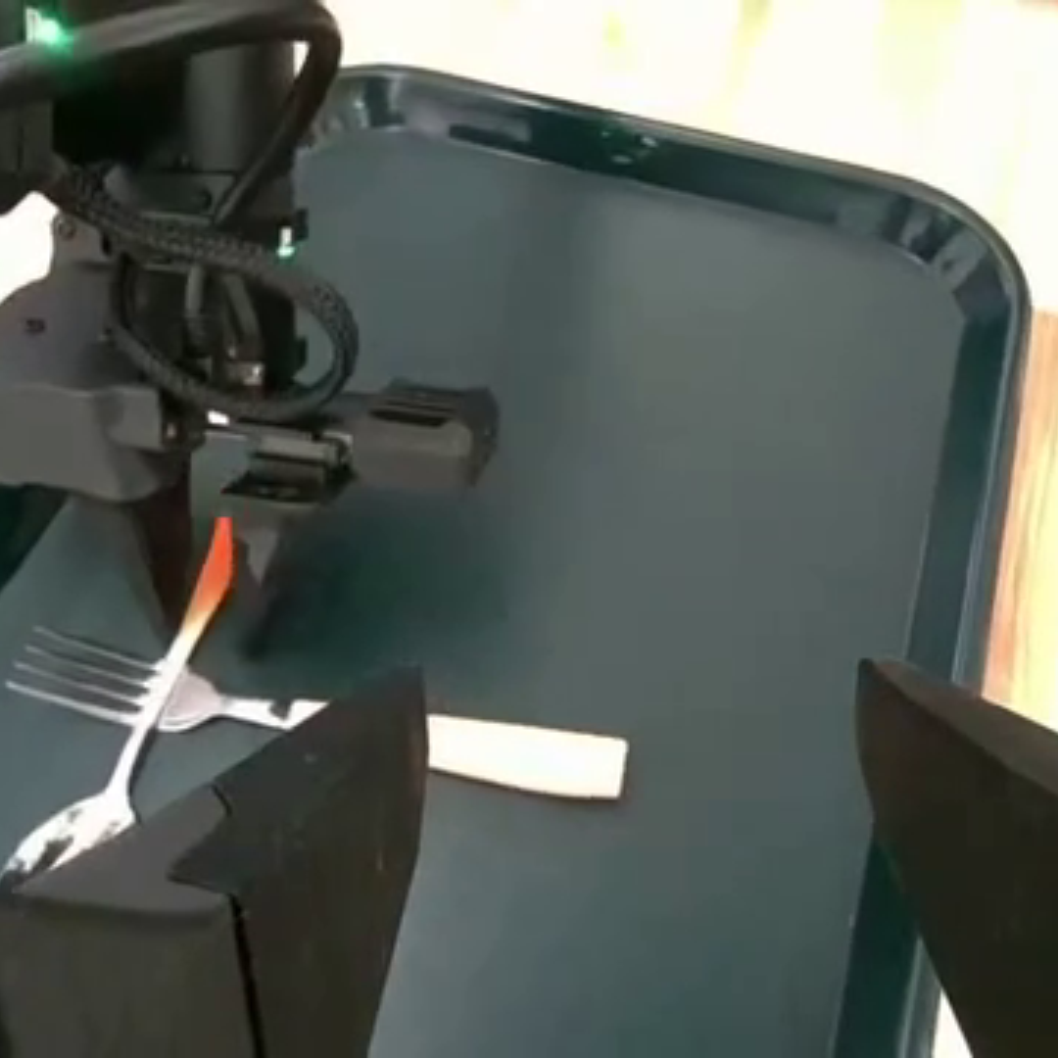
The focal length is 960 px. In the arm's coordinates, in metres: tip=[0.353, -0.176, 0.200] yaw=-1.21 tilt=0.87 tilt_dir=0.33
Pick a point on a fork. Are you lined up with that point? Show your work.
Fork: pixel (77, 674)
Spot straight below the gripper: (562, 938)
Offset right in the picture ≈ -0.168 m
Offset up in the picture ≈ 0.085 m
Picture right, in the arm's axes = (cos(yaw), sin(yaw)) = (cos(-1.21), sin(-1.21)) = (0.353, -0.936)
Picture up, in the arm's axes = (-sin(yaw), cos(yaw)) = (0.936, 0.353)
Move = offset right × picture right + offset up × picture up = -0.168 × (0.353, -0.936) + 0.085 × (0.936, 0.353) = (0.020, 0.187) m
Goal = tip + move = (0.353, -0.176) + (0.020, 0.187) = (0.373, 0.011) m
Distance to move = √(0.020² + 0.187²) = 0.188 m
Lined up (within 0.02 m)? 0.188 ≥ 0.02, so no
